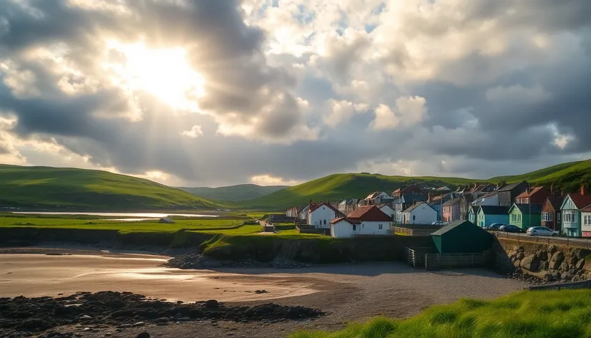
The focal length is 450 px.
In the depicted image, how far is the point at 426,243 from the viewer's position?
55375mm

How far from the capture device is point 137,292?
3684 centimetres

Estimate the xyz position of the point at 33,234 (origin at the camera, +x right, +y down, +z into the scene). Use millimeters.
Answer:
(-44782, 11211, 77312)

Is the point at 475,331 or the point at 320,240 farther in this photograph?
the point at 320,240

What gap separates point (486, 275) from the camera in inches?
1752

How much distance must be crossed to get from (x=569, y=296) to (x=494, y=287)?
16.7 metres

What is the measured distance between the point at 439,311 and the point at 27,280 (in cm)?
3970

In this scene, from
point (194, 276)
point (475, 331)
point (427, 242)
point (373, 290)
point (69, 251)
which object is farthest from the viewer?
point (69, 251)

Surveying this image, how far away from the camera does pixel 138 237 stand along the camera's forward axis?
73812 mm

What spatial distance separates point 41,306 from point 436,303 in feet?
88.3

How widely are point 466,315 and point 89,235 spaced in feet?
245

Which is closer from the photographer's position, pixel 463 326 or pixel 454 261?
pixel 463 326

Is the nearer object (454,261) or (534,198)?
(454,261)

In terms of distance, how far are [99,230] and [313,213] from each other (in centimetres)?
3789

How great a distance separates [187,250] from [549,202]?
5276 centimetres

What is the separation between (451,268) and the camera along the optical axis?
49.9m

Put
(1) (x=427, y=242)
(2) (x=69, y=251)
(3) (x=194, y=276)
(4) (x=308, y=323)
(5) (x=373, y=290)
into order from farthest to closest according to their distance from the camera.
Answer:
(2) (x=69, y=251), (1) (x=427, y=242), (3) (x=194, y=276), (5) (x=373, y=290), (4) (x=308, y=323)

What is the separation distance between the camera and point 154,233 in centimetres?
7394

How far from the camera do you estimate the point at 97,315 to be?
29.1m

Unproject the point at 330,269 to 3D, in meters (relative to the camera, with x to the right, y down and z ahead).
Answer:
(3.84, 11.11, 49.91)

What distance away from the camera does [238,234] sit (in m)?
61.4

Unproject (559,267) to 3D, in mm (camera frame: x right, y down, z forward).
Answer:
(22995, 8580, 39375)

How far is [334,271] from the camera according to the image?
160 ft
